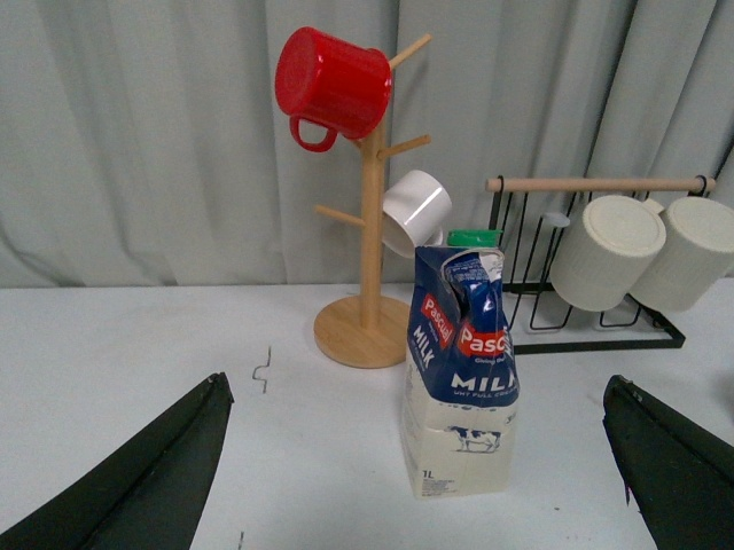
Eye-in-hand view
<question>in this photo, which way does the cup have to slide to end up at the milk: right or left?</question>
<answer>right</answer>
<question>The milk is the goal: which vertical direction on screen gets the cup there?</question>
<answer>down</answer>
